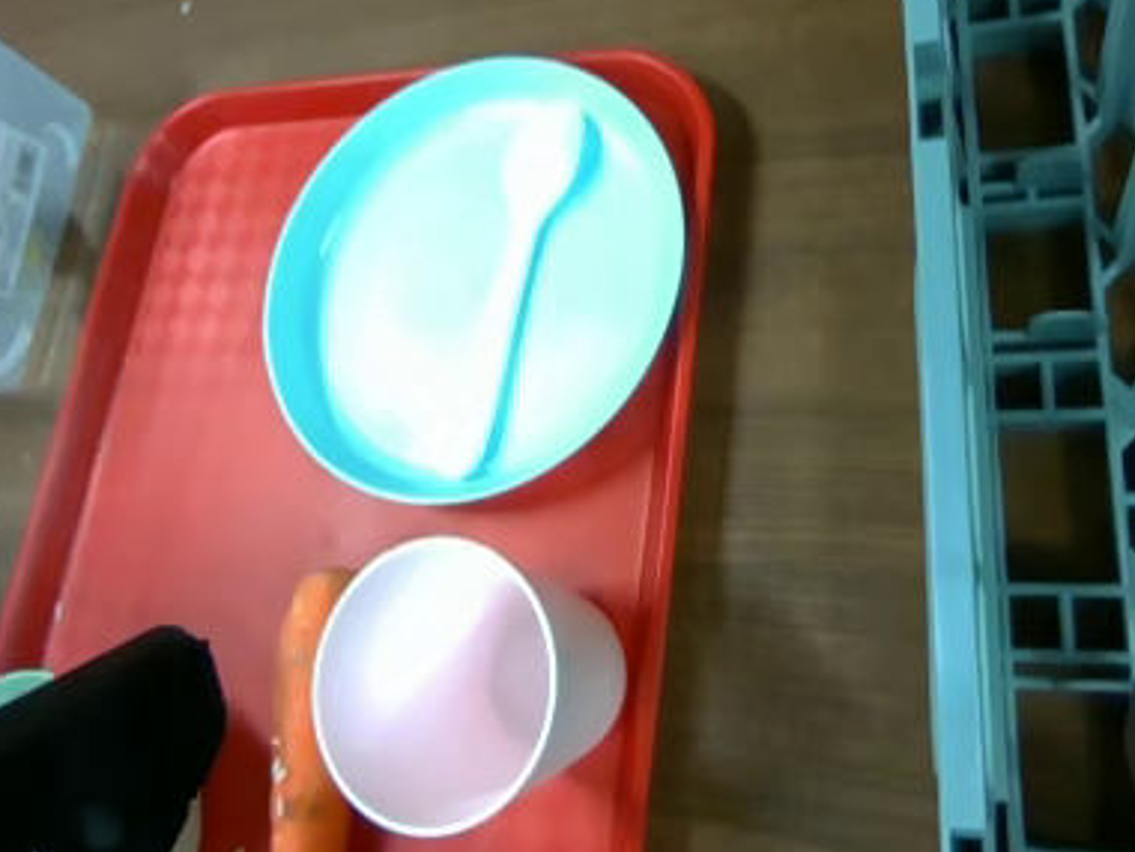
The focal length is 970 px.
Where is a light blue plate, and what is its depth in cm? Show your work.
Position in the image: (398, 222)
Endpoints: (306, 447), (640, 113)
Size in pixels = sqrt((640 - 306)^2 + (447 - 113)^2) = 472 px
Actual size ≈ 18.5 cm
Distance from the camera = focal length * actual size / size in pixels = 970 * 18.5 / 472 = 38.0 cm
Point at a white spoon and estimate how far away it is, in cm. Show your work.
Position in the image: (545, 156)
Endpoints: (436, 474), (563, 103)
Size in pixels = sqrt((563 - 436)^2 + (474 - 103)^2) = 392 px
Actual size ≈ 15.7 cm
Distance from the camera = focal length * actual size / size in pixels = 970 * 15.7 / 392 = 38.8 cm
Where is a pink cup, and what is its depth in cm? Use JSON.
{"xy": [473, 680], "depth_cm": 32.9}
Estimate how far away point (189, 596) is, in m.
0.397
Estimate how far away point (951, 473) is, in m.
0.218
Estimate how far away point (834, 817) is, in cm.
29.5
